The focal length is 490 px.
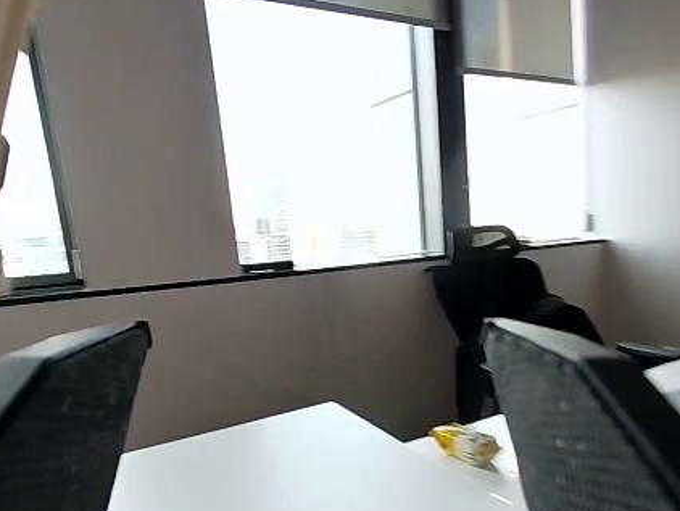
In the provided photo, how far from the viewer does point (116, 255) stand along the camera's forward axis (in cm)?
137.0

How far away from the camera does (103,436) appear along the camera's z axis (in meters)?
0.080

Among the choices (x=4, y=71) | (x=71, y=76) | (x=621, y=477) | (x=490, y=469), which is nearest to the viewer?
(x=621, y=477)

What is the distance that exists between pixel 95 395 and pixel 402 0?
6.893 feet

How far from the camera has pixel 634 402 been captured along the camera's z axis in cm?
6.3

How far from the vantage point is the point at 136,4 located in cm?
140.1

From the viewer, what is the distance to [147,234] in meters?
1.404

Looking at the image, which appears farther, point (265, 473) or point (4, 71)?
point (265, 473)

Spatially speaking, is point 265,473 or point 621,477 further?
point 265,473

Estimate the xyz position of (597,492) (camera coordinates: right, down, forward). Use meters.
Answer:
(0.034, 0.032, 0.063)

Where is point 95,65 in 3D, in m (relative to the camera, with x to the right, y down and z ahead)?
(-0.653, -0.505, 1.357)

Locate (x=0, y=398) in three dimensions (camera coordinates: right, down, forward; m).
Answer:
(-0.046, 0.019, 0.064)

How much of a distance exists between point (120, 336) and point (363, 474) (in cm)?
67.8

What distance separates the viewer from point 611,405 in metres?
0.063

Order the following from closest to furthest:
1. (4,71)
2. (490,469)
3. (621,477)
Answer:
1. (621,477)
2. (4,71)
3. (490,469)

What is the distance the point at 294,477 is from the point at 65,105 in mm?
1165

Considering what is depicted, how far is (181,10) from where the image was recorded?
145.4 centimetres

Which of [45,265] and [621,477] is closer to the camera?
[621,477]

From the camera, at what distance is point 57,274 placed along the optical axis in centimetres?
138.8

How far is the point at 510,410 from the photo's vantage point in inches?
3.50

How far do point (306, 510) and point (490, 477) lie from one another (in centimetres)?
26.2

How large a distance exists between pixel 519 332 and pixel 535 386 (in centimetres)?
1.1

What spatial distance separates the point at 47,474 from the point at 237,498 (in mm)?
658
